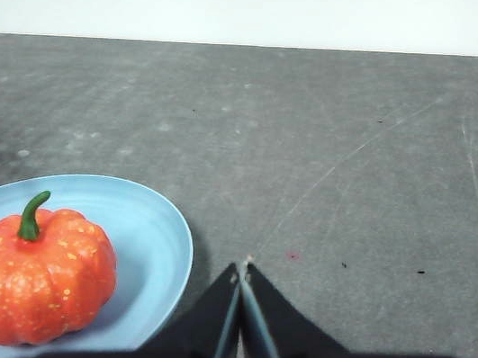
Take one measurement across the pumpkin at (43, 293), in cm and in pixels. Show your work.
Physical size ≈ 7.7 cm
Edge pixels: (14, 215), (60, 336)
Size in pixels = √((60 − 14)² + (336 − 215)²) = 129 px
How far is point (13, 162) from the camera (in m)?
0.401
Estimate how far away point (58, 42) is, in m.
0.735
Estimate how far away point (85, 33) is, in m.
0.773
